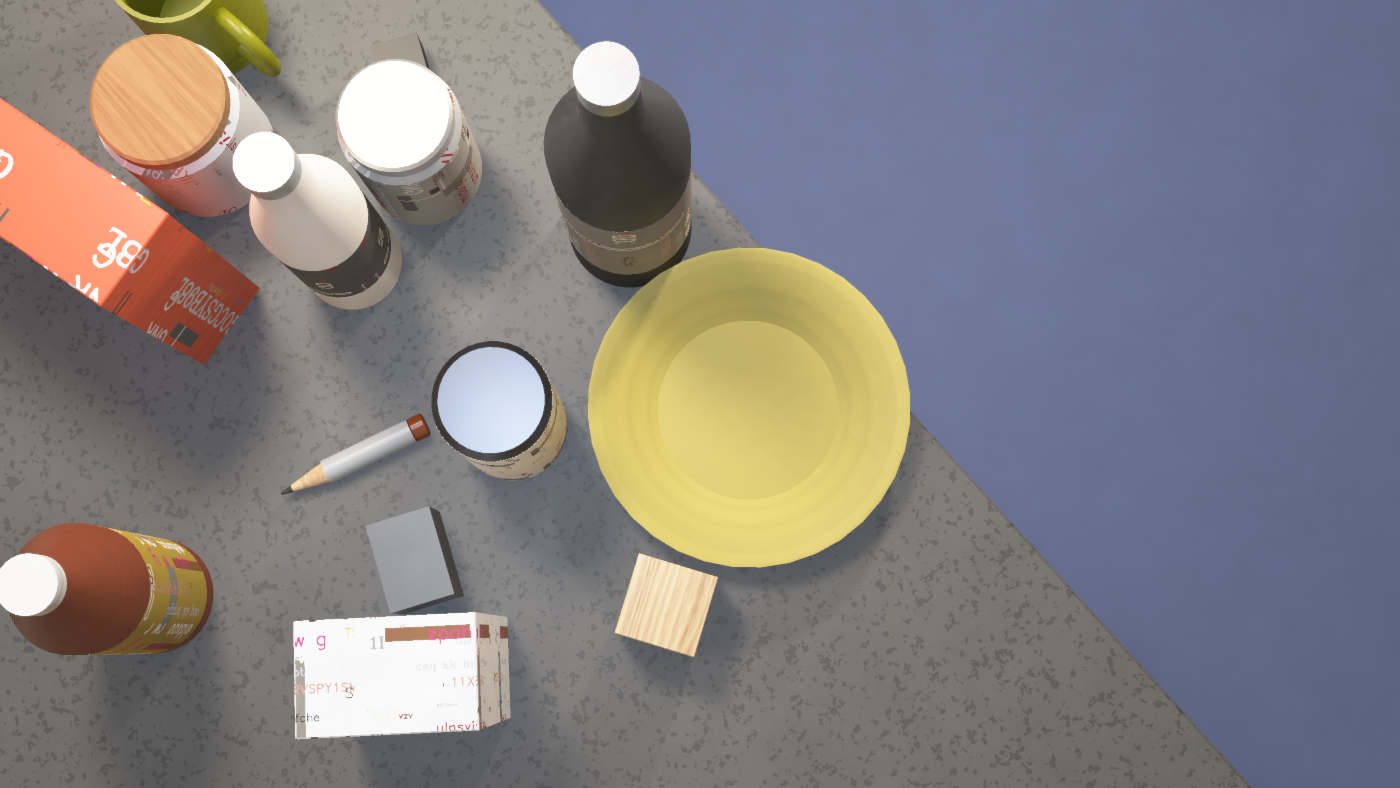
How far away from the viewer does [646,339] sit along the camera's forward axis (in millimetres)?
1082

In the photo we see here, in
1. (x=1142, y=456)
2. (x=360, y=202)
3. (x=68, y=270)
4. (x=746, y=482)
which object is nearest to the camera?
(x=68, y=270)

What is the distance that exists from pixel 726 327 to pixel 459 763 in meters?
0.306

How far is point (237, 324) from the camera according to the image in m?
1.095

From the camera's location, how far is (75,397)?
1089mm

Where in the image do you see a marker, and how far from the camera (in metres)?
[364, 453], 1.070 metres

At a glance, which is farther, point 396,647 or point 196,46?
point 196,46

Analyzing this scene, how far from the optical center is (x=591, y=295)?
1099 millimetres

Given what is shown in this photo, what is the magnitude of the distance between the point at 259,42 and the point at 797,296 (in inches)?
13.79

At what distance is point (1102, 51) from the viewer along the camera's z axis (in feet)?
6.262

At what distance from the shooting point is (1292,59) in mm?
1908

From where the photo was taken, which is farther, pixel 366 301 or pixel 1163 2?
pixel 1163 2

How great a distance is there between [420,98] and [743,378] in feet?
0.845

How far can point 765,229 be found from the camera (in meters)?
1.881

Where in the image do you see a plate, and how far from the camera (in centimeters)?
(749, 407), 108.5 centimeters

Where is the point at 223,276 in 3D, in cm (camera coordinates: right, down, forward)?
(-27.5, -6.8, 103.0)

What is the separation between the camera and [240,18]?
1067 millimetres

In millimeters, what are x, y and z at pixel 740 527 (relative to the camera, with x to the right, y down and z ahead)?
(24, 80, 1067)

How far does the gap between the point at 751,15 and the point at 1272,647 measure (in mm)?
854
